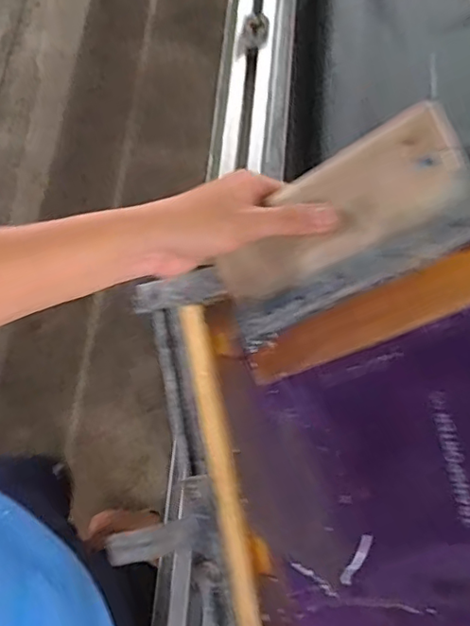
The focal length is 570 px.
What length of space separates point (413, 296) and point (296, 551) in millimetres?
231

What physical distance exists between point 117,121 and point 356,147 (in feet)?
4.582

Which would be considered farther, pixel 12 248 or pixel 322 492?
pixel 322 492

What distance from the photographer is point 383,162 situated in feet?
1.249

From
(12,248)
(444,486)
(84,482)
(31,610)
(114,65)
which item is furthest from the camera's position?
(114,65)

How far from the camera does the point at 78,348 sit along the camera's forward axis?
1420 millimetres

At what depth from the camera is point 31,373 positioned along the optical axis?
1383mm

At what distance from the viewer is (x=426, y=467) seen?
18.09 inches

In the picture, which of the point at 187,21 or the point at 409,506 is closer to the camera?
the point at 409,506

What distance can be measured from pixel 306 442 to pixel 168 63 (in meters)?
1.483

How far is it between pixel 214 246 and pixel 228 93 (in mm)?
455

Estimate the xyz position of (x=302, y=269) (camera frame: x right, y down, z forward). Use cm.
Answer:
(4.5, -3.1, 41.0)

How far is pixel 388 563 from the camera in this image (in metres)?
0.452

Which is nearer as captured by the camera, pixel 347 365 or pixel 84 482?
pixel 347 365

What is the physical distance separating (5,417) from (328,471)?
3.490 ft

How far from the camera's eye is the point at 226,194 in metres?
0.407

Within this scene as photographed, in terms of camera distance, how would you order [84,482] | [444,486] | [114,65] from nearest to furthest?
[444,486]
[84,482]
[114,65]

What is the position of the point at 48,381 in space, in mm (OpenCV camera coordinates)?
(-465, 170, 1380)

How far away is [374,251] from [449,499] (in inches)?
8.11

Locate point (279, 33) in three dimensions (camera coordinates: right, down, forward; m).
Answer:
(0.058, -0.385, 0.802)

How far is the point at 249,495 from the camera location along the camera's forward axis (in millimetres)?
481

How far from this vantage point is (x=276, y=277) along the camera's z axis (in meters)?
0.421

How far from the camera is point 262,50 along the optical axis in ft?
2.555
